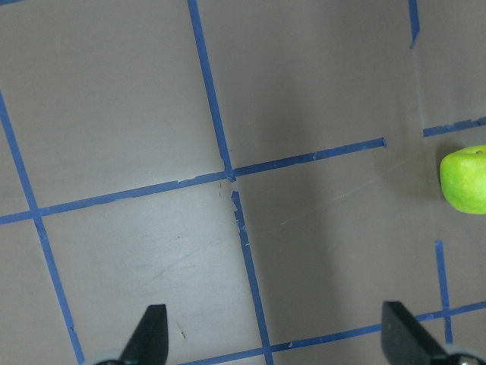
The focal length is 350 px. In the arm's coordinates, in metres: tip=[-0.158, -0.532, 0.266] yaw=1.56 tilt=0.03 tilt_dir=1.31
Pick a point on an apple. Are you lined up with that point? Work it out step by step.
Apple: at (463, 167)
Spot straight below the gripper: (249, 204)
Gap right in the picture ≈ 0.233 m
Gap up in the picture ≈ 0.044 m
Picture right, in the arm's axes = (cos(yaw), sin(yaw)) = (cos(1.56), sin(1.56)) = (0.011, 1.000)
Picture up, in the arm's axes = (-sin(yaw), cos(yaw)) = (-1.000, 0.011)
Move = gap right · picture right + gap up · picture up = 0.233 · (0.011, 1.000) + 0.044 · (-1.000, 0.011) = (-0.041, 0.233) m
Goal = tip + move = (-0.158, -0.532) + (-0.041, 0.233) = (-0.199, -0.299) m
Length of the move = √((-0.041)² + 0.233²) = 0.237 m
Lined up (within 0.02 m)? 0.237 ≥ 0.02, so no
